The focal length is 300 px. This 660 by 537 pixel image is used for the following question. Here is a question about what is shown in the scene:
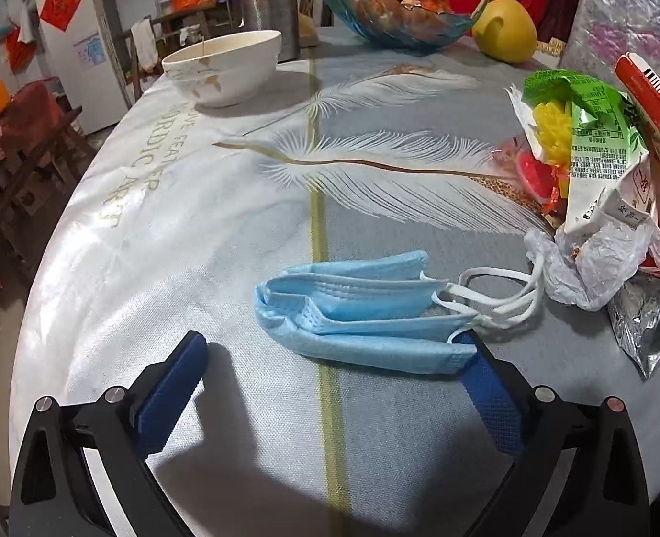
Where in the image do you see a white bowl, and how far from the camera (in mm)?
(224, 62), 179 mm

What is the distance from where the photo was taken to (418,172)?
0.175 m

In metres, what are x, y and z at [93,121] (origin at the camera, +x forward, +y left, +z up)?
(1.570, 1.914, 1.132)

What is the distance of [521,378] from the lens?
0.233 ft

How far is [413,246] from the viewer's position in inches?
5.64

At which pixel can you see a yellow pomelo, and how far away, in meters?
(504, 29), 0.300 meters

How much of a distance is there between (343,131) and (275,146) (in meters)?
0.051

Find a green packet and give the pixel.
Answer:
(583, 115)

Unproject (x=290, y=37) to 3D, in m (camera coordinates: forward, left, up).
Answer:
(0.289, 0.051, 0.294)

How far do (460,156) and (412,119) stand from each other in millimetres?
57

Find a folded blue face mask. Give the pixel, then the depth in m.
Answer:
[363,321], 0.098 m

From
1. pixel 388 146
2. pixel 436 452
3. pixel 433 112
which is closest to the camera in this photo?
pixel 436 452

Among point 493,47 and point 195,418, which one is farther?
point 493,47

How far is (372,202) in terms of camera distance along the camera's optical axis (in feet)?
0.525

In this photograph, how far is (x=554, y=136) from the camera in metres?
0.100

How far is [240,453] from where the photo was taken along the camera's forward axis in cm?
9.2

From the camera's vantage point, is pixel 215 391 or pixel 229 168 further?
pixel 229 168

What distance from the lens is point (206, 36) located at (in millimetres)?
1295

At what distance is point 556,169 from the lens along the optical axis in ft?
0.362

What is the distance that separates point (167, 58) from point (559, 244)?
34.1 centimetres

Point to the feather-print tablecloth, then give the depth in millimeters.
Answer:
[186, 230], 150 millimeters

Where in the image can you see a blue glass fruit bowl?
[392,15]

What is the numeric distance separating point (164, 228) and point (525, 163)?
0.228m
